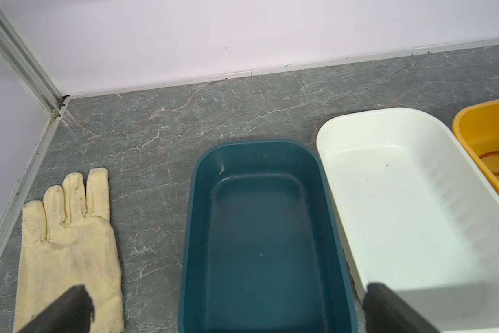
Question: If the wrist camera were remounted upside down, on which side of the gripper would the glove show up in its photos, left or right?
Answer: Right.

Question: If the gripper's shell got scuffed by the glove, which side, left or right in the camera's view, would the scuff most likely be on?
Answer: Left.

